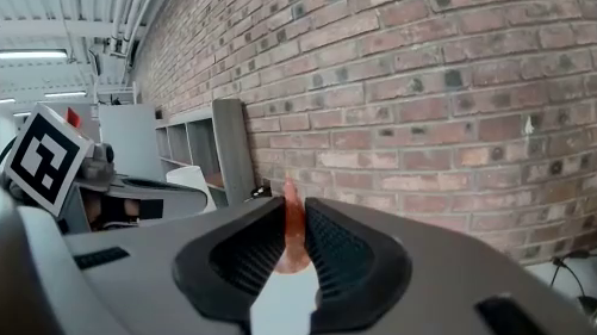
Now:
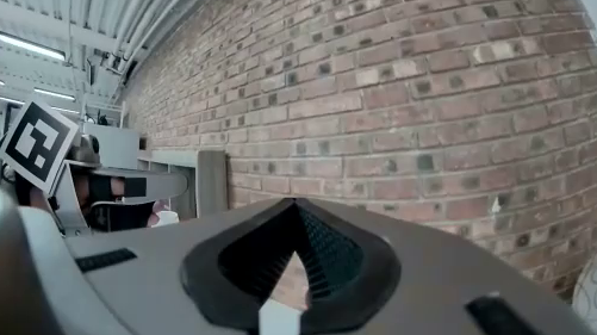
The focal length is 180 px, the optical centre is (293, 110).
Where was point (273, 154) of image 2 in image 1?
[289, 92]
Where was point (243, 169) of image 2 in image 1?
[260, 114]
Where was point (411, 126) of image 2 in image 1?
[435, 41]
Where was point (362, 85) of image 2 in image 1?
[377, 3]
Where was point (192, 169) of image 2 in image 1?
[209, 121]
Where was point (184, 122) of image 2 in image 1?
[194, 82]
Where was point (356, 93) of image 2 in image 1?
[372, 13]
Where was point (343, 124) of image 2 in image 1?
[361, 47]
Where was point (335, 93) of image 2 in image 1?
[348, 16]
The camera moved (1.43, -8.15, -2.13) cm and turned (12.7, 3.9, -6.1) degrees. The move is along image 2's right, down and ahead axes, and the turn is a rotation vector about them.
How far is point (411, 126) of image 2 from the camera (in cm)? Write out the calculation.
Same point in image 1: (435, 41)
Lens distortion: too large to triangulate
Depth by eye ≈ 38.9 cm
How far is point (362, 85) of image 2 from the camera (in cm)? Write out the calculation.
Same point in image 1: (377, 3)
Lens distortion: too large to triangulate
Depth by eye ≈ 47.0 cm
